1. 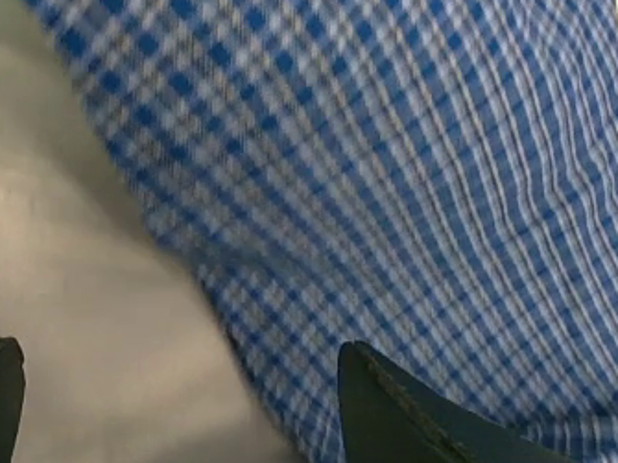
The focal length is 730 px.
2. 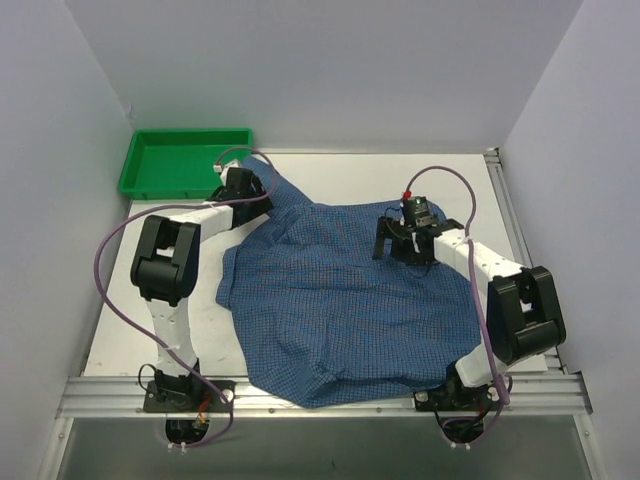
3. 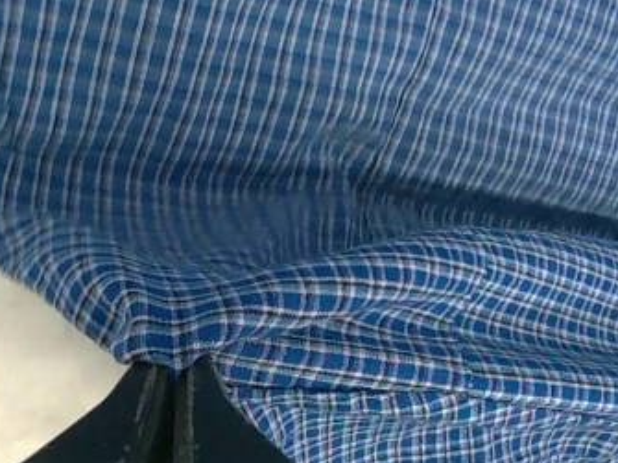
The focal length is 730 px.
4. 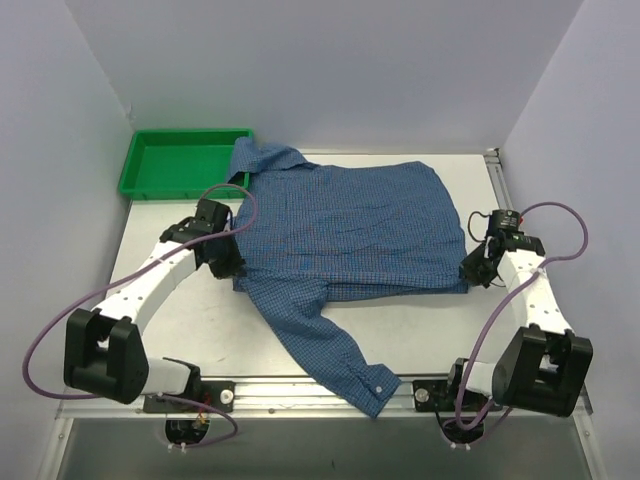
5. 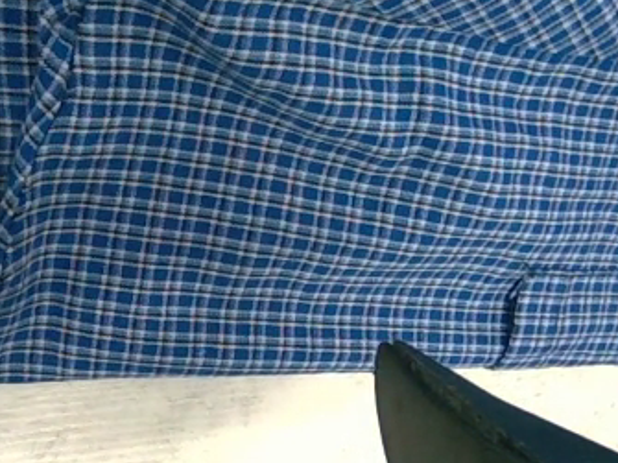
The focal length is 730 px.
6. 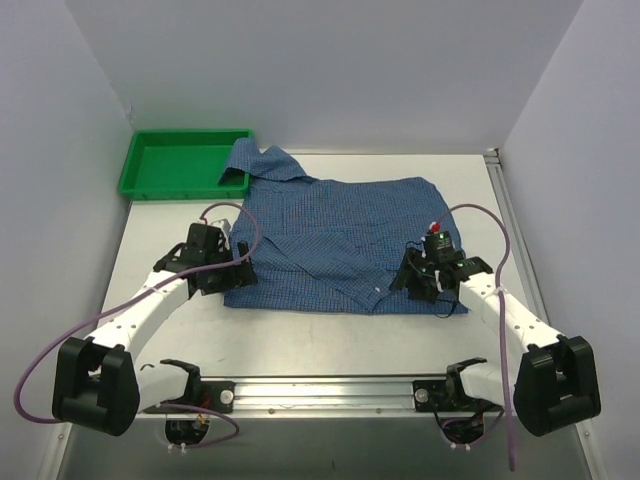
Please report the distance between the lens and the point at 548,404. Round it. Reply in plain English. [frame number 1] That's 21 centimetres.
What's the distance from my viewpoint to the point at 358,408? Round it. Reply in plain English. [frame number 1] Its depth is about 13 centimetres.
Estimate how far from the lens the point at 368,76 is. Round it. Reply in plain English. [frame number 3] It's 23 centimetres away.
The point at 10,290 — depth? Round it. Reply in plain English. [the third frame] Estimated at 22 centimetres.
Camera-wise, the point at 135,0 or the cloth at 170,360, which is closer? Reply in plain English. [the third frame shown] It looks like the cloth at 170,360 is nearer.
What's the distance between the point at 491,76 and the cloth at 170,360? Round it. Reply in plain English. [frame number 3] Just about 16 centimetres.
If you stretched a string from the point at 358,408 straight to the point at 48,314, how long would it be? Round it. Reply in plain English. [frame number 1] I'd say 7 centimetres.
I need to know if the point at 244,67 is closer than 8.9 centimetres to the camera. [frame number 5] Nope.
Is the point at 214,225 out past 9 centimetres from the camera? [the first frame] Yep.
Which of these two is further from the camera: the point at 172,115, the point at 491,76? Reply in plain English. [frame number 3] My answer is the point at 491,76.
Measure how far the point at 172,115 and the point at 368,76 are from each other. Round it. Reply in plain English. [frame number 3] It comes to 6 centimetres.
